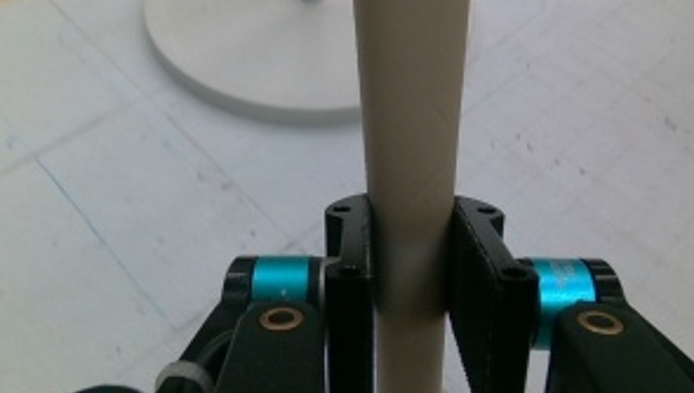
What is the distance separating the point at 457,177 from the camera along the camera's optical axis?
266 mm

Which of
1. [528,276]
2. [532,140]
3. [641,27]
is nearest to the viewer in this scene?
[528,276]

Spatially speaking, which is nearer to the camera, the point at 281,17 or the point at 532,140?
the point at 532,140

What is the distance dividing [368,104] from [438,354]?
2.66 inches

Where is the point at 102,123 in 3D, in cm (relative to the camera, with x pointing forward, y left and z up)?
(27.6, 13.0, 3.9)

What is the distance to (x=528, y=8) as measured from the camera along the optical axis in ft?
1.17

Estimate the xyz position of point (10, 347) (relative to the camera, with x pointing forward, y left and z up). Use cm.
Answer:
(20.5, 13.5, -6.1)

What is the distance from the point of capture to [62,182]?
253 millimetres

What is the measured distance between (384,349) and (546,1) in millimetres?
326

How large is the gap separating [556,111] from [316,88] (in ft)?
0.46

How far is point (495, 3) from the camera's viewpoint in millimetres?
357

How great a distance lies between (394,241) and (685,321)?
0.20 metres

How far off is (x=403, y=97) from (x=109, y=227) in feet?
0.66

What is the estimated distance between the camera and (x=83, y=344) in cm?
20.7

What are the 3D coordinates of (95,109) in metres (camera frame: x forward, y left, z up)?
(0.282, 0.137, 0.047)

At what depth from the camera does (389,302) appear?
0.358 feet

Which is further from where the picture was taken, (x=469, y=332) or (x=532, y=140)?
(x=532, y=140)

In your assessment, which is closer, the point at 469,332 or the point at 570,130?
the point at 469,332

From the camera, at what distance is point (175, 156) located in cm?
26.5

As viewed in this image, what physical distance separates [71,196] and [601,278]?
242 mm

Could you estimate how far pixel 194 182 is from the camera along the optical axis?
25.7 cm

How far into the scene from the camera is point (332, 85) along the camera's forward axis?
287 mm

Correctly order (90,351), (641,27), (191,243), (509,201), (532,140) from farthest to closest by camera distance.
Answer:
(641,27) → (532,140) → (509,201) → (191,243) → (90,351)
